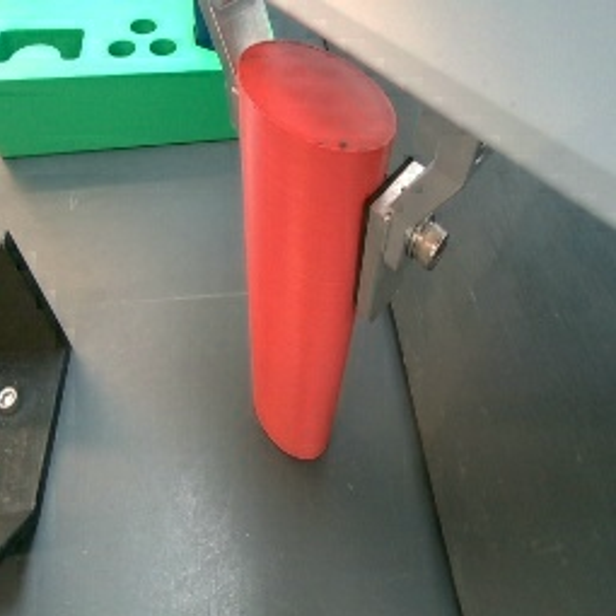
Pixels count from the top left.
Q: What's the depth of the point at (35, 496) in this frame in centimeters? Answer in JSON.
A: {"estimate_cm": 18.3}
Q: How far away from the viewer does the point at (556, 583) sit in centimeters? Answer in JSON.
A: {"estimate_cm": 16.0}
Q: What's the difference between how far the point at (59, 428) is and how far the point at (448, 51) is from the camera in centimeters? Answer in JSON.
A: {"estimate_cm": 13.6}
Q: What distance is there between the point at (472, 375) and the point at (35, 496) in centimeters? Answer in JSON.
A: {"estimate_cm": 23.2}
